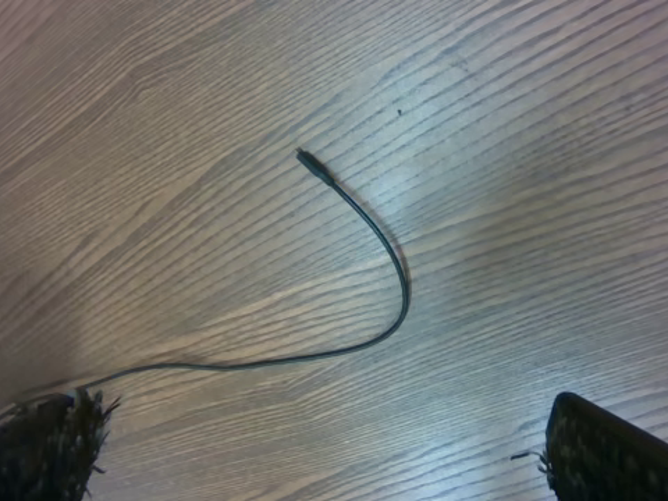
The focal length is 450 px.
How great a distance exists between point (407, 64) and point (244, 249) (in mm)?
192

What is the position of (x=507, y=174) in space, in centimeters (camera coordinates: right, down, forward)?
(12.1, -5.3, 31.5)

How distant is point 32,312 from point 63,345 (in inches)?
1.85

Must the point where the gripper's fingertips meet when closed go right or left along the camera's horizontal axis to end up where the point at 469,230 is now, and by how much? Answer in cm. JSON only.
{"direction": "right", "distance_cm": 9.9}

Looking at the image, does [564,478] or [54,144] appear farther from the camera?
[54,144]

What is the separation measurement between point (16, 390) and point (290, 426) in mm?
316

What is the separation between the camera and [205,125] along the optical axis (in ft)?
1.21

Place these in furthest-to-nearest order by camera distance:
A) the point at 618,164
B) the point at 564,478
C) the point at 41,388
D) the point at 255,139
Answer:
the point at 41,388
the point at 255,139
the point at 618,164
the point at 564,478

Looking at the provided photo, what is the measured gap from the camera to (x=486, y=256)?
1.079ft

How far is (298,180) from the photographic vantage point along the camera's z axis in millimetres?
355

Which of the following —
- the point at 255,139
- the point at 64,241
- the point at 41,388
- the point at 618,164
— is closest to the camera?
the point at 618,164

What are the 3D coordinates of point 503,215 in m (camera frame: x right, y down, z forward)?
(0.120, -0.025, 0.321)

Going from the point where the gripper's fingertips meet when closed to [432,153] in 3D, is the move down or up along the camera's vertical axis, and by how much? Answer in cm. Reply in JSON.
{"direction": "up", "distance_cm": 10.4}

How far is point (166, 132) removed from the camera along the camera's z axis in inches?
14.86

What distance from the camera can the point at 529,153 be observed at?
309mm

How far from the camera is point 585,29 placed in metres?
0.29

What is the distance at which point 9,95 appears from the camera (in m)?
0.41

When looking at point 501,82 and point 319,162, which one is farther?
point 319,162

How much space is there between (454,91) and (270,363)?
26.3 cm

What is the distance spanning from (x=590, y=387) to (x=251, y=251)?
27.8 cm

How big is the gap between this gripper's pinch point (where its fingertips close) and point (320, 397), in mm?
304

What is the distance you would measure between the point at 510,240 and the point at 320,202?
0.468ft

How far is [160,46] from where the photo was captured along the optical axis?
36.5cm

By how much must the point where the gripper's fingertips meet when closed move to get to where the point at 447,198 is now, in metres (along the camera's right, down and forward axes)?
(0.083, -0.072, 0.233)

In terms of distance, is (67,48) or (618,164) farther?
(67,48)

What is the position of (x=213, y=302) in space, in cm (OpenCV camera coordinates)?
(-10.6, 4.6, 39.6)

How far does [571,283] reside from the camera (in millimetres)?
317
